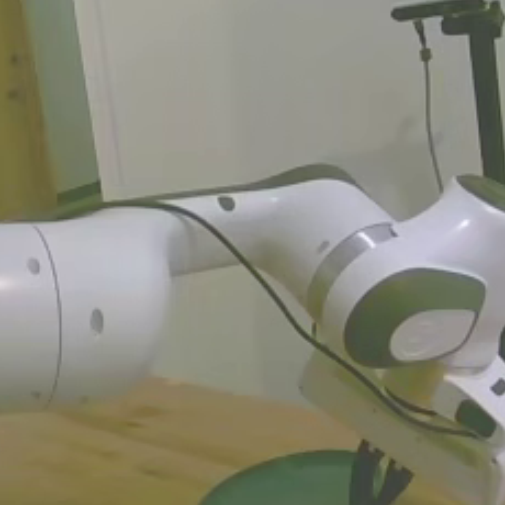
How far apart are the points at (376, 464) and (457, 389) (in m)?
0.137
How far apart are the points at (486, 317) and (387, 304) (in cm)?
10.7
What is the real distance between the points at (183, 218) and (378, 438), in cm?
28.9
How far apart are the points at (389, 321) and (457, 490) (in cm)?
21.4
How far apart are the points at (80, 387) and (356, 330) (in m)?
0.208
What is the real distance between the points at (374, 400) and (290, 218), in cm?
19.5
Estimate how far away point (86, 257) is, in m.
0.465
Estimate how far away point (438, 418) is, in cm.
69.0
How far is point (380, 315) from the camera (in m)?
0.568
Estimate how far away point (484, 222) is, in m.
0.592
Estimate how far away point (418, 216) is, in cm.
60.6
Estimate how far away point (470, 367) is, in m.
0.653
